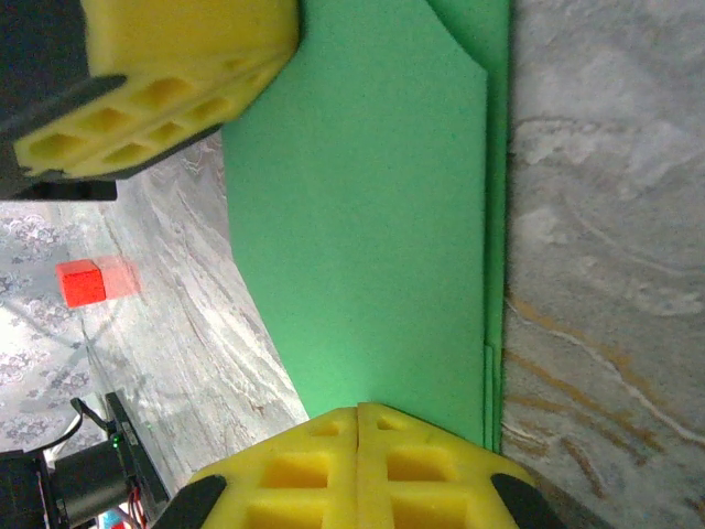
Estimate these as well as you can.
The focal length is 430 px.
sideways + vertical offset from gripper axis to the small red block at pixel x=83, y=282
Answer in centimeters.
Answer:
Shift 23.9 centimeters to the left and 10.3 centimeters down.
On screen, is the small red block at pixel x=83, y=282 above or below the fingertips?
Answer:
The small red block at pixel x=83, y=282 appears above the fingertips in the image.
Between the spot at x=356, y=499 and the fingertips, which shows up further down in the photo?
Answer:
The spot at x=356, y=499 is further down in the photo.
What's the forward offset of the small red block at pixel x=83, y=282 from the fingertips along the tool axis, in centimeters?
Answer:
About 26.5 centimeters.
